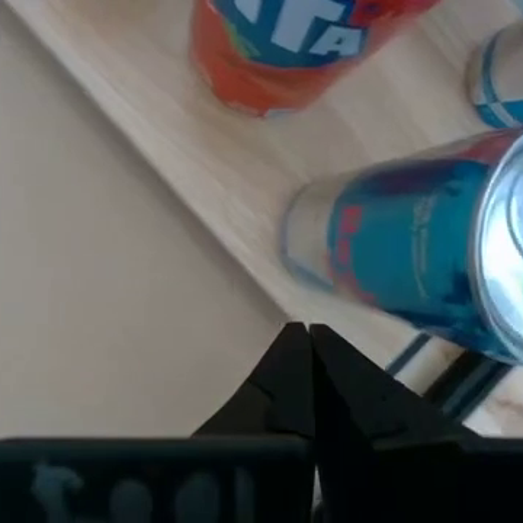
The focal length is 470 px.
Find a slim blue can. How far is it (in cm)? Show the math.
Pixel: (504, 237)
Endpoints: (469, 139), (503, 359)
Apparent span = sqrt((503 - 469)^2 + (359 - 139)^2) = 223 px
True span: about 4.7 cm
Distance = focal length * true span / apparent span = 470 * 4.7 / 223 = 9.9 cm
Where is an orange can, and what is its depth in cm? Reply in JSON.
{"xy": [275, 45], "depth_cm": 13.3}
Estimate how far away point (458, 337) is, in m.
0.106
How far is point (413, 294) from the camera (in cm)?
11.0
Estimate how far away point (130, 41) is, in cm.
19.3
